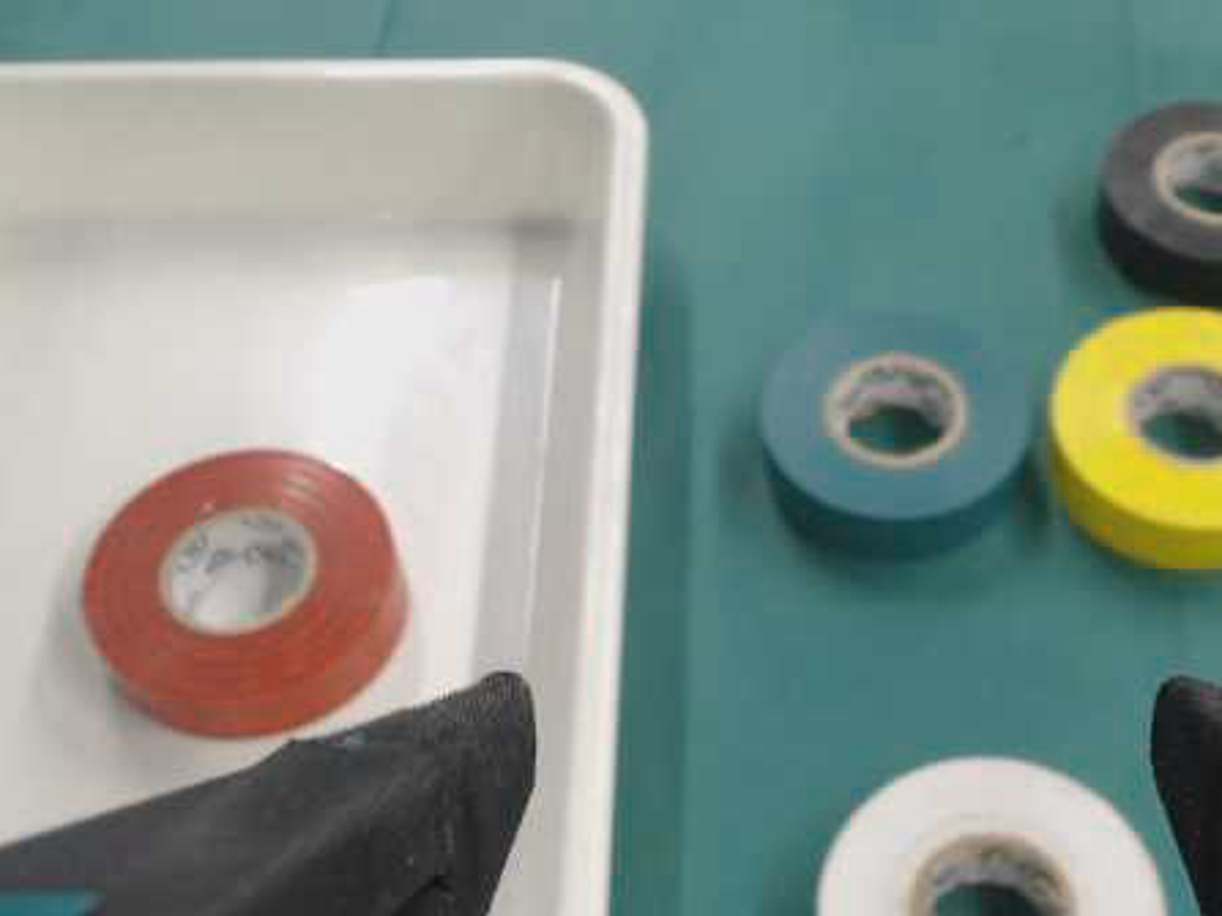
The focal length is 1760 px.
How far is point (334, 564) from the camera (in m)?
0.433
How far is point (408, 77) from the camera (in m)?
0.497
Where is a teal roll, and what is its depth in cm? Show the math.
Pixel: (870, 499)
Endpoints: (764, 434), (1026, 434)
Apparent span = 1026 − 764 = 262 px
Real span ≈ 6.9 cm
Distance from the camera = focal length × real span / apparent span = 1760 × 6.9 / 262 = 46.4 cm
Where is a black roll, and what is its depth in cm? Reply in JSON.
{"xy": [1212, 190], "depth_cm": 53.0}
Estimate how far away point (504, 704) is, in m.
0.155
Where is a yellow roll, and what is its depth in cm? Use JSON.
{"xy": [1174, 512], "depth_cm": 45.0}
